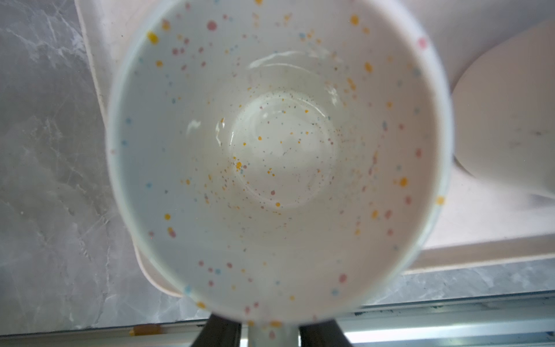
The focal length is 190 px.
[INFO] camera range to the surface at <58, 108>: 164 millimetres
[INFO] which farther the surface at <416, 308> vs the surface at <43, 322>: the surface at <43, 322>
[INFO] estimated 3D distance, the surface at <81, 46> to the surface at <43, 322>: 244 millimetres
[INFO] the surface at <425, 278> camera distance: 144 millimetres
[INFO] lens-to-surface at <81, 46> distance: 156 millimetres
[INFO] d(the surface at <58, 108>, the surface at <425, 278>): 320 millimetres
